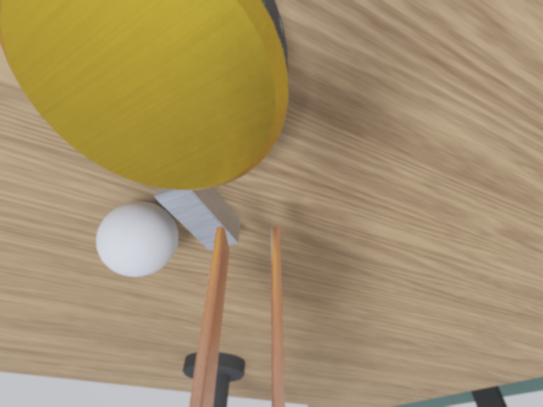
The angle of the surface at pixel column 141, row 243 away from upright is 38 degrees.
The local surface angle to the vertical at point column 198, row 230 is 90 degrees.
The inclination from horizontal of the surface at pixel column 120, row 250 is 37 degrees.
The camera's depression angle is 43 degrees.
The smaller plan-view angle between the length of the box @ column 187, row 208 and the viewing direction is 25 degrees.
